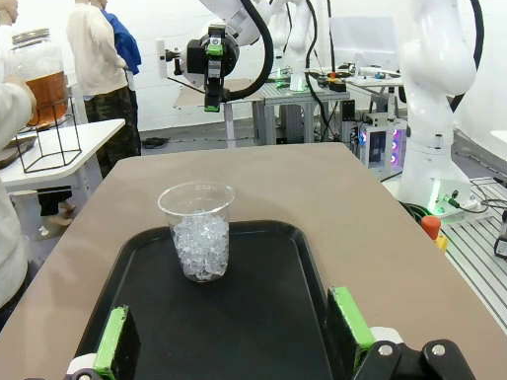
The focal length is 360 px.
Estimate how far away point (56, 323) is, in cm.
38.6
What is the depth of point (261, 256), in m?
0.48
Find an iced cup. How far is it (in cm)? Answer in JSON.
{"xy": [197, 234], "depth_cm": 39.8}
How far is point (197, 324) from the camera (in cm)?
37.7
